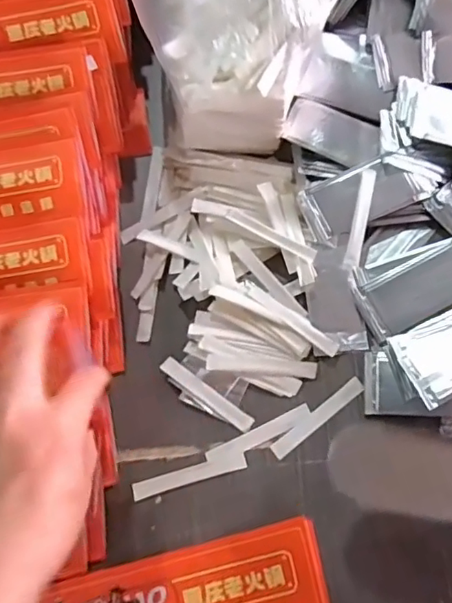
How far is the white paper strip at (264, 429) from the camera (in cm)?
43.7
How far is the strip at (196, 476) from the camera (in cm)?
42.8
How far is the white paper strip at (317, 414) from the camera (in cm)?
44.1
